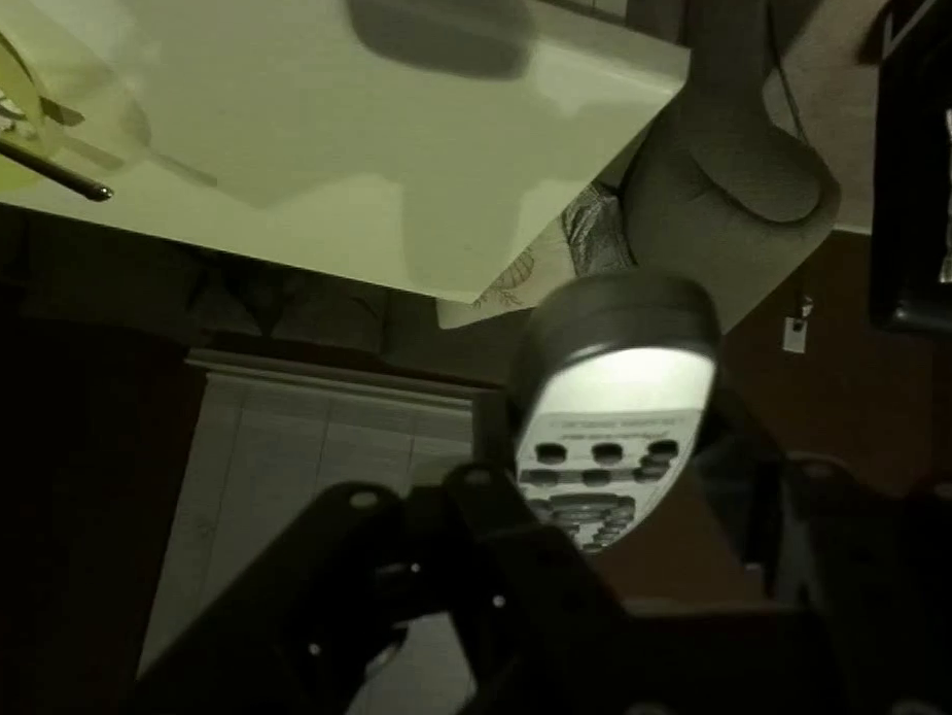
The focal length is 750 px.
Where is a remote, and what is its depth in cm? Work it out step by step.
Pixel: (619, 411)
Endpoints: (511, 374), (698, 436)
Span in the image = sqrt((698 - 511)^2 + (436 - 374)^2) = 197 px
True span: about 3.9 cm
Distance from the camera = focal length * true span / span in the image = 750 * 3.9 / 197 = 14.8 cm
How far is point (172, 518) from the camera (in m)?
2.215
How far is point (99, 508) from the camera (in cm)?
218.8
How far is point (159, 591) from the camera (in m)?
2.192
